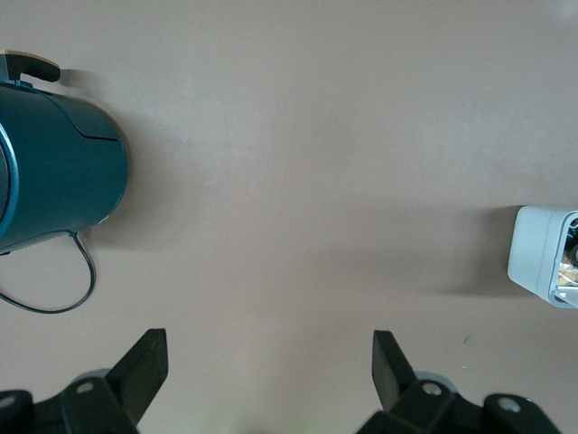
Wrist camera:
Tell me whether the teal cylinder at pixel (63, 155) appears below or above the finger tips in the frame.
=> above
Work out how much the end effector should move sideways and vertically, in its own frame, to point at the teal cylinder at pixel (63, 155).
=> left 28.0 centimeters, up 12.0 centimeters
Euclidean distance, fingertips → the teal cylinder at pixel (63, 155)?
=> ~41.9 centimeters
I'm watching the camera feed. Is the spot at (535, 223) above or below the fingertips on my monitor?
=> above
